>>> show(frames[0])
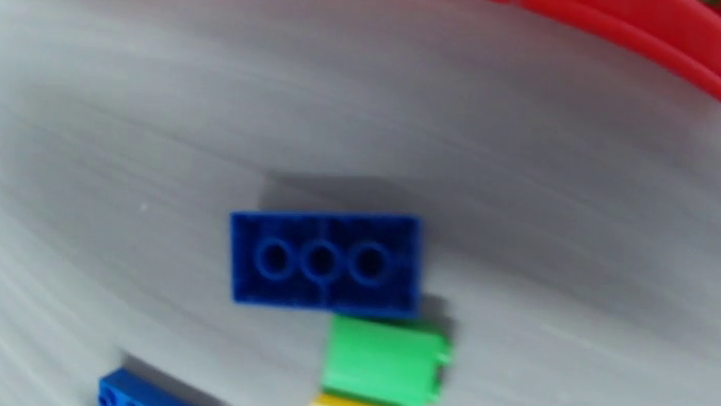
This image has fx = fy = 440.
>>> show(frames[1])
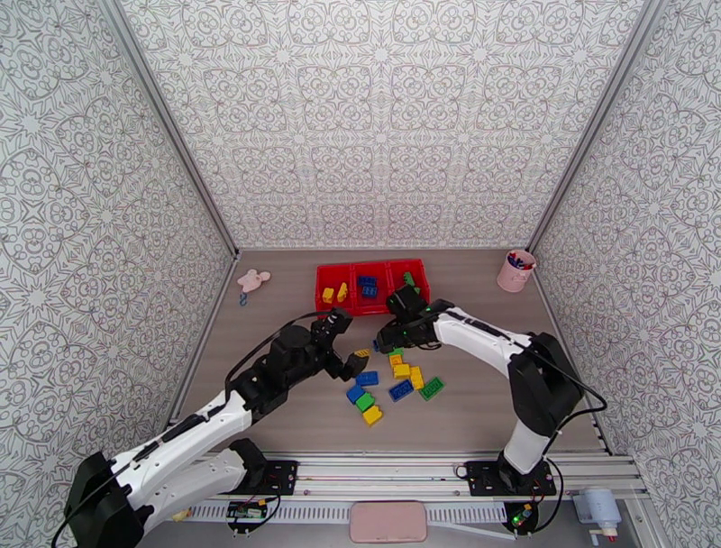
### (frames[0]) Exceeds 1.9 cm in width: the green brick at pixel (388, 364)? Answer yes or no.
yes

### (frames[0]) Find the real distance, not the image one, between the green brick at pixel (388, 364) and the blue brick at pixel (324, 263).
4.1 cm

